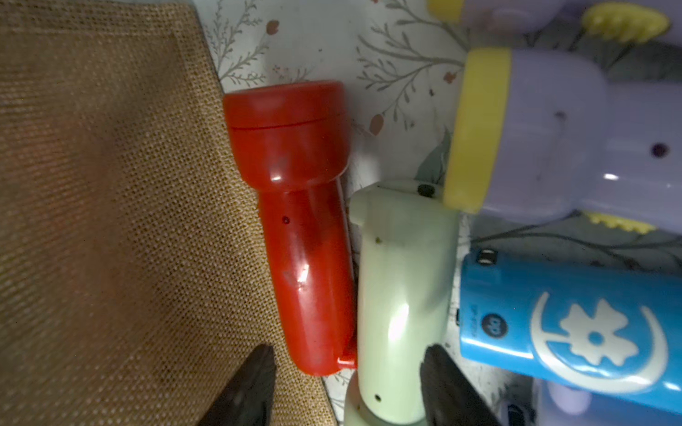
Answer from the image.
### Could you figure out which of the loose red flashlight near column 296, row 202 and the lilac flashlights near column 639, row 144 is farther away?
loose red flashlight

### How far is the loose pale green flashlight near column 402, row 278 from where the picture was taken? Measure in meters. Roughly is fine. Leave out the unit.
0.11

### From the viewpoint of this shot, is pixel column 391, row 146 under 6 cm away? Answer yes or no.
No.

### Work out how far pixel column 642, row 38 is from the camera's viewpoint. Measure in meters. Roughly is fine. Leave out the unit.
0.07

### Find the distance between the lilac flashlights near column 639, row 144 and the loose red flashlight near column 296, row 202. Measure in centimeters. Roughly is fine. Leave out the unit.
10

